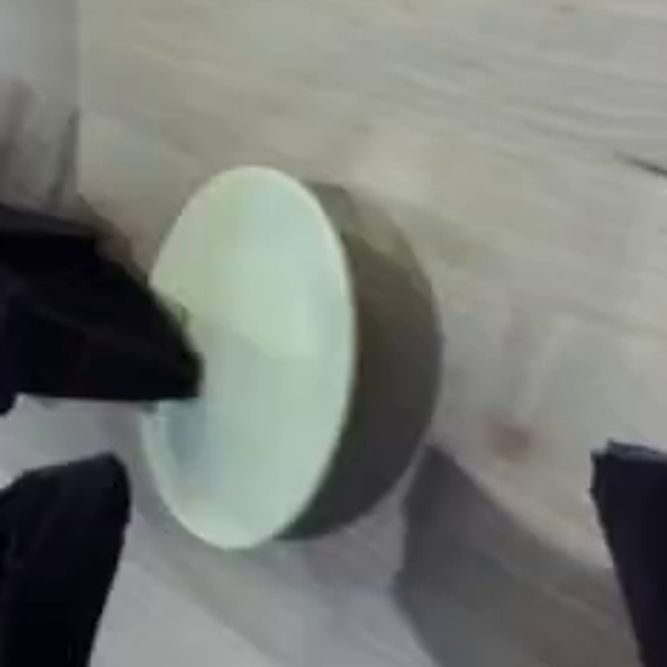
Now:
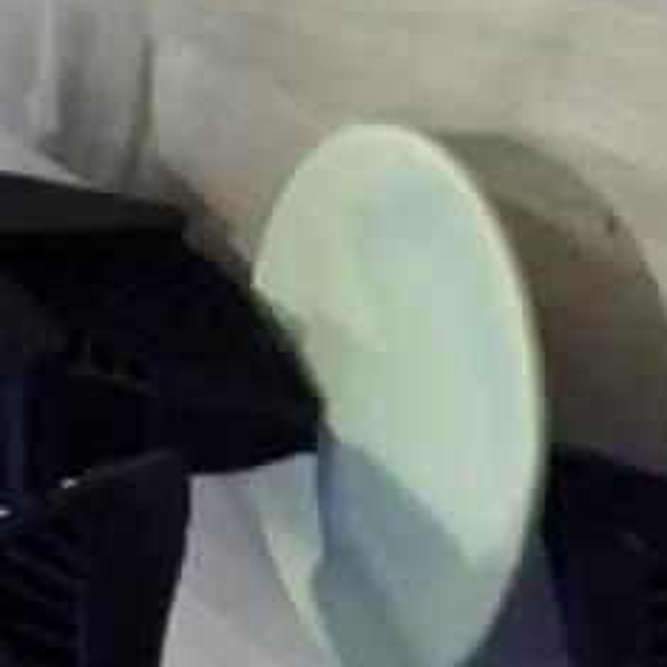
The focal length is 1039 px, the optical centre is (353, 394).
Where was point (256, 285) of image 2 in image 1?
[152, 283]
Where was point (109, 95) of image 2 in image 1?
[40, 149]
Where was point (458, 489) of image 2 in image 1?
[293, 395]
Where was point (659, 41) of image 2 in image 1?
[427, 128]
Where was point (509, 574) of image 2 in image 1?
[325, 436]
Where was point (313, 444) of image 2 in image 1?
[189, 387]
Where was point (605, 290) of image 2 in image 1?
[391, 282]
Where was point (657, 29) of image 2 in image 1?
[426, 121]
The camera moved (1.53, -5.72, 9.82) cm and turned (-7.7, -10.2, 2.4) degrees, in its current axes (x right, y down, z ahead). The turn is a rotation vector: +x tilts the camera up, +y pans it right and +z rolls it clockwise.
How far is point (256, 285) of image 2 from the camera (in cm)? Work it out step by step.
Same point in image 1: (152, 283)
Lens distortion: small
With the camera's turn undone = (152, 283) rotated by (7.7, 10.2, -2.4) degrees = (330, 147)
Parallax in y = 147 - 285 = -138 px
Pixels from centre = 147 - 394 = -247 px
Depth = (focal length × move down - pixels from centre × move ahead) / parallax = (1039 × (-5.72) - (-247) × 9.82) / (-138) = (-5943.08 - (-2425.54)) / (-138) = -3517.54 / (-138) = 25.5 cm
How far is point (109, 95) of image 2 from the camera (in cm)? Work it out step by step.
Same point in image 1: (40, 149)
Lens distortion: small
With the camera's turn undone = (40, 149) rotated by (7.7, 10.2, -2.4) degrees = (212, 18)
Parallax in x = 212 - 109 = 103 px
Pixels from centre = 212 - 353 = -141 px
Depth = (focal length × move right - pixels from centre × move ahead) / parallax = (1039 × 1.53 - (-141) × 9.82) / 103 = (1589.67 - (-1384.62)) / 103 = 2974.29 / 103 = 28.9 cm
